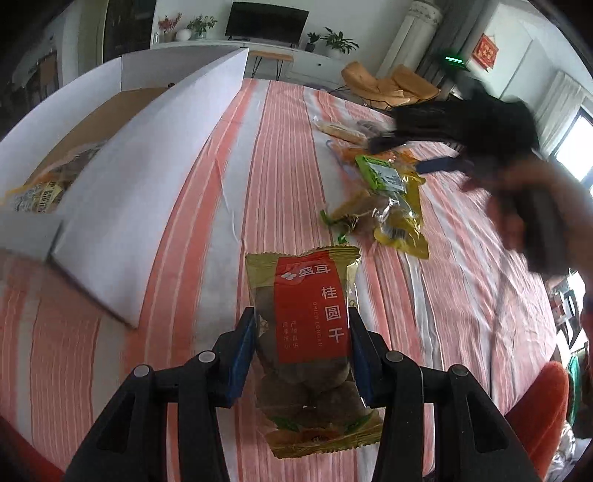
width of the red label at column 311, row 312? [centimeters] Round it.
3 centimeters
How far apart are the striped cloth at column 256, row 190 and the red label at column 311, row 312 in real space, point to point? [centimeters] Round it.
16 centimeters
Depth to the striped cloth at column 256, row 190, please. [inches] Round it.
9 inches
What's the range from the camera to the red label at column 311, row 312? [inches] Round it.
4 inches
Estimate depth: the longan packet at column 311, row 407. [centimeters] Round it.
8 centimeters
